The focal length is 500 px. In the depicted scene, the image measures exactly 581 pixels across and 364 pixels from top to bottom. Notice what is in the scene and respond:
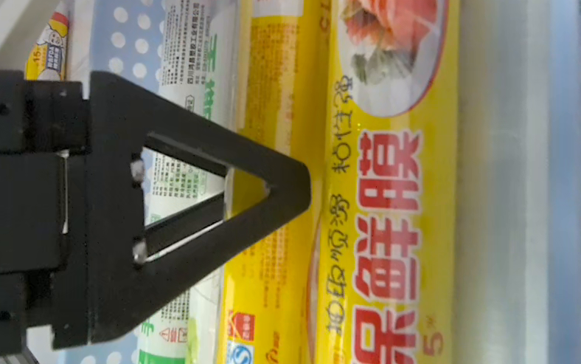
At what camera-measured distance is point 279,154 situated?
173 millimetres

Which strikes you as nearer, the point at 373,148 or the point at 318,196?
the point at 373,148

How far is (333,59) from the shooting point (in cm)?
15.7

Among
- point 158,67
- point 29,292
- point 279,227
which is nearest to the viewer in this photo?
point 29,292

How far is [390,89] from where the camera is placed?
14.1 centimetres

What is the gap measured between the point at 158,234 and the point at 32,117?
0.171 ft

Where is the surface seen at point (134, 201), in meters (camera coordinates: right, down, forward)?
(-0.047, 0.005, 0.146)

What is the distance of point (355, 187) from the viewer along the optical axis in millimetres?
144

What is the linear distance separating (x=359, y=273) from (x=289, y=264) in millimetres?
46

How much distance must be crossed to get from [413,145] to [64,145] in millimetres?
100

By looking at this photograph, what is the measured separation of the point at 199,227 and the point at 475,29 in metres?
0.110

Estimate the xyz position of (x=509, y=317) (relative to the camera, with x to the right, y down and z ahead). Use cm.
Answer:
(6.2, 3.6, 15.0)

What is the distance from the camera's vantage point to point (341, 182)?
0.485ft

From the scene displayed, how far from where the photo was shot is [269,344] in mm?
181

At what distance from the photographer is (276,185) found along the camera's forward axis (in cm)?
17.2

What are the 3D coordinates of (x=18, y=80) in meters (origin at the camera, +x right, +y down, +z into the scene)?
(-0.075, -0.026, 0.131)

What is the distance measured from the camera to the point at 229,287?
0.619 feet

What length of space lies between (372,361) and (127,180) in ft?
0.275

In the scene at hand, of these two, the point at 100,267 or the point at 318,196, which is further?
the point at 318,196

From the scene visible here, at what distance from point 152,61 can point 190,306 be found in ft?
0.478

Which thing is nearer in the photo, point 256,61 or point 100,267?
point 100,267

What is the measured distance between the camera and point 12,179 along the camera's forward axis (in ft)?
0.423

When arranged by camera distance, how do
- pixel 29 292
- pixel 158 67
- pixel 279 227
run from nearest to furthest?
pixel 29 292 → pixel 279 227 → pixel 158 67
